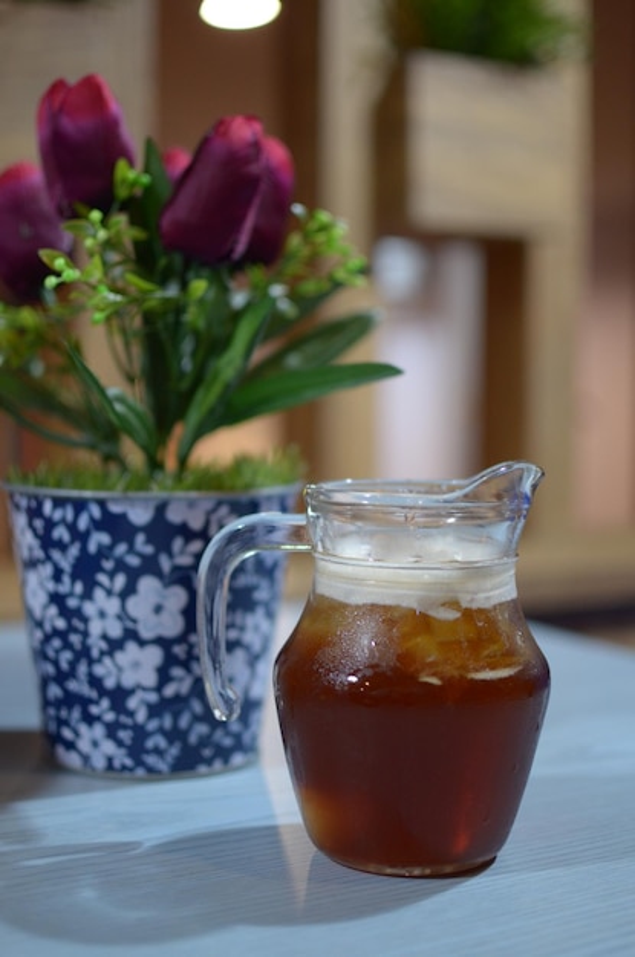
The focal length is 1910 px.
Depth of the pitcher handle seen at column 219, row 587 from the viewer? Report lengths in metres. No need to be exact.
0.64 metres
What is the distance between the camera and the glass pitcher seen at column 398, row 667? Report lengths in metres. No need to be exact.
0.59 metres
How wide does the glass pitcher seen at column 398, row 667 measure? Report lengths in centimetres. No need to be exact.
11 centimetres
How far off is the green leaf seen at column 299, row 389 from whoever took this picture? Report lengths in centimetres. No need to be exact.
72 centimetres
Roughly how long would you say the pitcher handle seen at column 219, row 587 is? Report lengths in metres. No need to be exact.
0.07 metres
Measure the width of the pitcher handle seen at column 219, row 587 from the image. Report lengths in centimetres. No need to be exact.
4 centimetres
